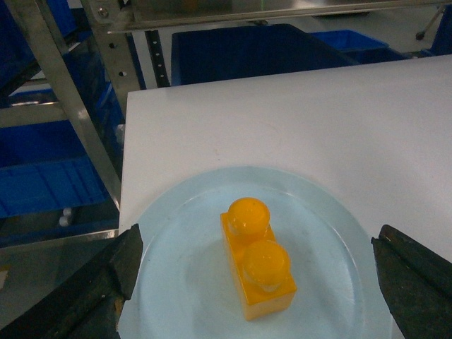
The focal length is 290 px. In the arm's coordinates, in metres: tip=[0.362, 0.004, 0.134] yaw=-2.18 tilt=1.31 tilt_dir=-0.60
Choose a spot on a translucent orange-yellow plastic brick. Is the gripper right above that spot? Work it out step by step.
Translucent orange-yellow plastic brick: pixel (258, 258)
Going straight down, the gripper lands at: (251, 316)
Gap right in the image ≈ 0.005 m
Gap up in the image ≈ 0.021 m
Image right, in the arm's axes = (cos(yaw), sin(yaw)) = (cos(-2.18), sin(-2.18)) = (-0.572, -0.820)
Image up, in the arm's axes = (-sin(yaw), cos(yaw)) = (0.820, -0.572)
Move = gap right × image right + gap up × image up = 0.005 × (-0.572, -0.820) + 0.021 × (0.820, -0.572) = (0.014, -0.016) m
Target = tip + move = (0.362, 0.004) + (0.014, -0.016) = (0.376, -0.012) m
Length of the move = √(0.014² + (-0.016)²) = 0.021 m
Lined up (within 0.02 m)? 0.021 ≥ 0.02, so no
